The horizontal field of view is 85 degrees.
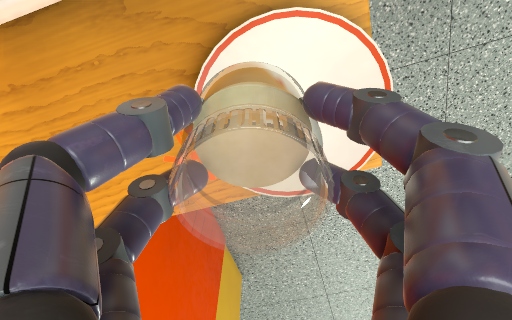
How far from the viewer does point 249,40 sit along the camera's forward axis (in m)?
0.247

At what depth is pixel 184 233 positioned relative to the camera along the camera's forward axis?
1.030 meters

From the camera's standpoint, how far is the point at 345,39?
246mm

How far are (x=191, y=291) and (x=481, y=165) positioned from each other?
3.449ft

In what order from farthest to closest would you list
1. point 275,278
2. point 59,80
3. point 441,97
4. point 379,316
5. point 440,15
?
point 275,278 > point 441,97 > point 440,15 > point 59,80 > point 379,316

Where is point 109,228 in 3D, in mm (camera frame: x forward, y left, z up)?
(115, 60, -28)

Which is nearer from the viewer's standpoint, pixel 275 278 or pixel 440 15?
pixel 440 15

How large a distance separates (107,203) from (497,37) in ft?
4.138

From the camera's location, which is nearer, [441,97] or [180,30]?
[180,30]

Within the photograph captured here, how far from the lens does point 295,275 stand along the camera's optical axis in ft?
5.310

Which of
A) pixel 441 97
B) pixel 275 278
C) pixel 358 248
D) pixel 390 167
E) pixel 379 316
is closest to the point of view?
pixel 379 316

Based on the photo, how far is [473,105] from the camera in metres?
1.074

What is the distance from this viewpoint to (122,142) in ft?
0.320

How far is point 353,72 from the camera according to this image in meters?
0.265

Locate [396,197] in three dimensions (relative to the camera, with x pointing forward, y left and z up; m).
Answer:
(1.313, -0.661, -0.176)

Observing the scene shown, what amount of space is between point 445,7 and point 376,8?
0.728 ft

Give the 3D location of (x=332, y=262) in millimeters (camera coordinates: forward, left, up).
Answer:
(1557, -427, -572)

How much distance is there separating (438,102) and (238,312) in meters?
1.312

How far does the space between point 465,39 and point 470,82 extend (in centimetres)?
16.5

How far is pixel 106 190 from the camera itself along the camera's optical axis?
1.153 ft

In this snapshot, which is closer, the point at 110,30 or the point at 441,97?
the point at 110,30

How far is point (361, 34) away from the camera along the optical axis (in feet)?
0.790

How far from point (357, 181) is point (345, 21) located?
0.532ft
